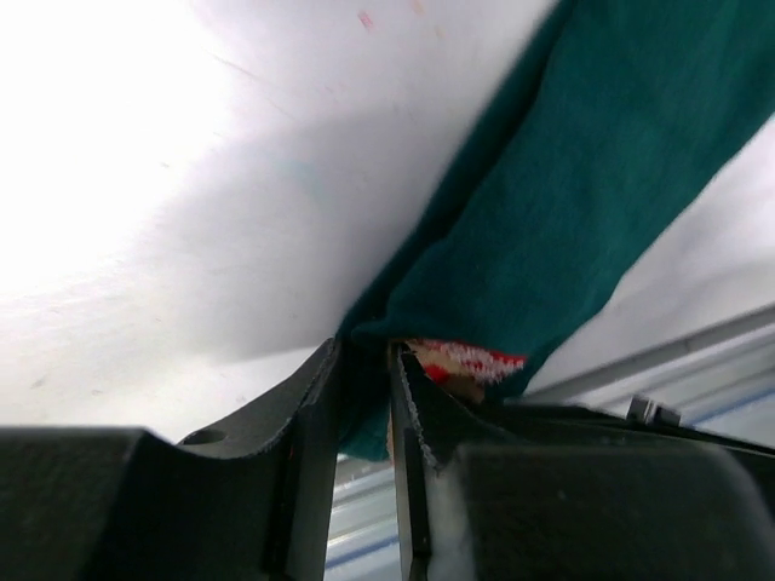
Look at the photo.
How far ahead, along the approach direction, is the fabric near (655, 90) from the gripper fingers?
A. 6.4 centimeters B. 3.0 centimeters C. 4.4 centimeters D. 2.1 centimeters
C. 4.4 centimeters
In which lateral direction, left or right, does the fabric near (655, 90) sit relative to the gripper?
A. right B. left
A. right
